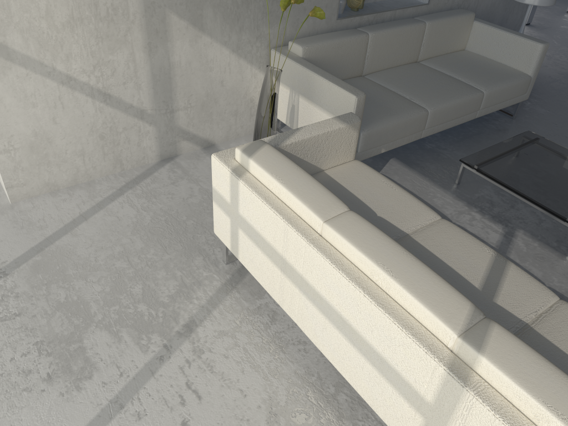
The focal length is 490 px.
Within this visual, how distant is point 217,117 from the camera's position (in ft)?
10.4

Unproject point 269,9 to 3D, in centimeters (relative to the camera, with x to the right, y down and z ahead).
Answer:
(-9, -123, 296)

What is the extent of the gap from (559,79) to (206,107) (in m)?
3.45

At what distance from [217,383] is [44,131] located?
1611 mm

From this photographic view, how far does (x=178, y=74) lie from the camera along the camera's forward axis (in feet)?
9.31

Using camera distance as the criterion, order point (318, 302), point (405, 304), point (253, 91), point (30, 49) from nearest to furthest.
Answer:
point (405, 304), point (318, 302), point (30, 49), point (253, 91)

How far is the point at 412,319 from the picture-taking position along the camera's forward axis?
1416 mm

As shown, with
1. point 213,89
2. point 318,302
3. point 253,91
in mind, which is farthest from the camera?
point 253,91

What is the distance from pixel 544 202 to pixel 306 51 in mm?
1606

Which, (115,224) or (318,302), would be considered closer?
(318,302)

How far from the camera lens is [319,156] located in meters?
2.36

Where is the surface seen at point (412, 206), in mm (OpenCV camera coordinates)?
(578, -29, 2213)

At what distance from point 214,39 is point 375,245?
184cm

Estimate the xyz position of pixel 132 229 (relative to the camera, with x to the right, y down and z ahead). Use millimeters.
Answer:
(-783, 85, 2549)

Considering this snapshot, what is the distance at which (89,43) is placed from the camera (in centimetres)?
245

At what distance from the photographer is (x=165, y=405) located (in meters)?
1.80

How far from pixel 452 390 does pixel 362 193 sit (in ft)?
3.68

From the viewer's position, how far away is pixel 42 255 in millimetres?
2362

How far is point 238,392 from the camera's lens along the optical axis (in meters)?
1.85

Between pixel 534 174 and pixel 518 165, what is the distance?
0.11 m

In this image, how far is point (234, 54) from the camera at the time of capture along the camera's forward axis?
2.99 meters

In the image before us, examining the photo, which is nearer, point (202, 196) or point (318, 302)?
point (318, 302)
